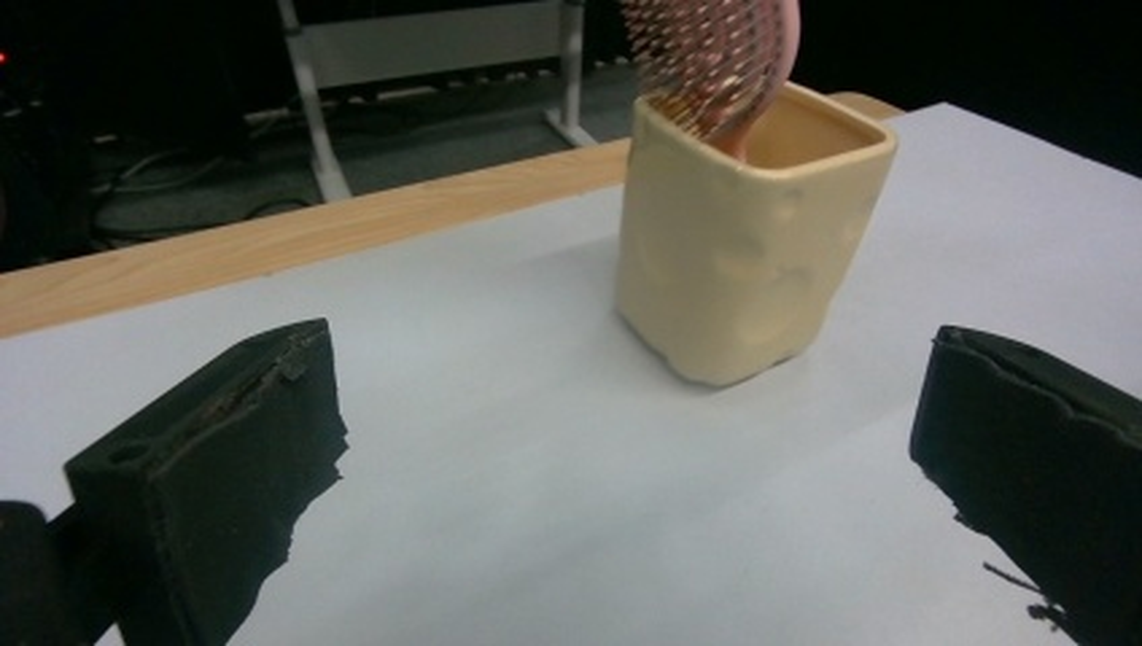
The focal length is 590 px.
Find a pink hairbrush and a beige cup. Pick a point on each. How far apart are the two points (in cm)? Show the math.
Pink hairbrush: at (715, 47), depth ≈ 20.2 cm
Beige cup: at (744, 232), depth ≈ 20.7 cm
Offset across the image ≈ 6.5 cm
Depth offset = 20.7 − 20.2 = 0.5 cm
Total distance = √(offset across the image² + depth offset²) = √(6.5² + 0.5²) = 6.5 cm
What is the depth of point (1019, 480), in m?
0.07
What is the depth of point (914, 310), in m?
0.32
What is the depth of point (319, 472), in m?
0.08
